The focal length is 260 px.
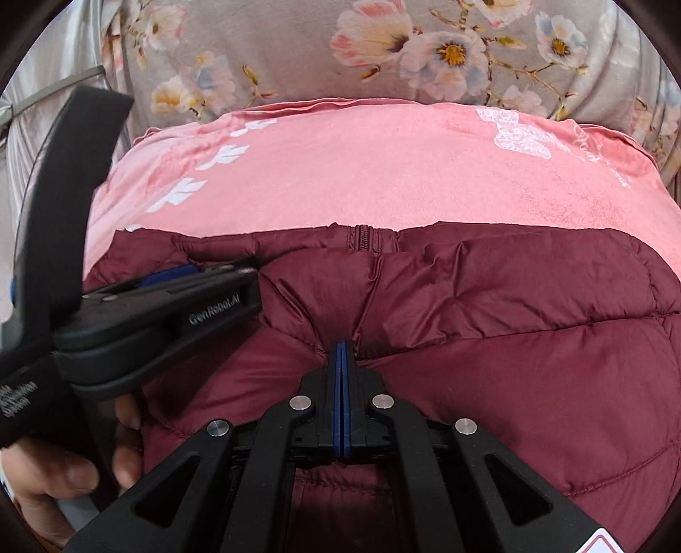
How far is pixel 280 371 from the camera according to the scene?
10.9 cm

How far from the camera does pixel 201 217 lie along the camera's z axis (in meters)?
0.287

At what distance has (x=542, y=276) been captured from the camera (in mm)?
97

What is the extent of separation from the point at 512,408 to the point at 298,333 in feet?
0.325

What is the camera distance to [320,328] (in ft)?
0.407

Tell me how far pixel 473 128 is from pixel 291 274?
0.459m

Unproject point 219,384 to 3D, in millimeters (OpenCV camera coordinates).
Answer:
(-52, 43, 99)

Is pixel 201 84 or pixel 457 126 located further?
pixel 201 84

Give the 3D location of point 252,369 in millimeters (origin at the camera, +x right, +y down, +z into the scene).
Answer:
(-39, 37, 106)

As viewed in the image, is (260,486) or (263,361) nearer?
(260,486)

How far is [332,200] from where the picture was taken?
25.3 cm

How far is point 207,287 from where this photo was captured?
0.083m

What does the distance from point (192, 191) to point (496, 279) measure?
42.9cm

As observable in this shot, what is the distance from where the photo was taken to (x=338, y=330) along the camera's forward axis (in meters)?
0.122

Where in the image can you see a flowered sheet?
[425,46]

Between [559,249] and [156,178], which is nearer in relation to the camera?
[559,249]

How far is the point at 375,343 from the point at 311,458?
0.194 feet

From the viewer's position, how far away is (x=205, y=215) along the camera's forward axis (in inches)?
11.31
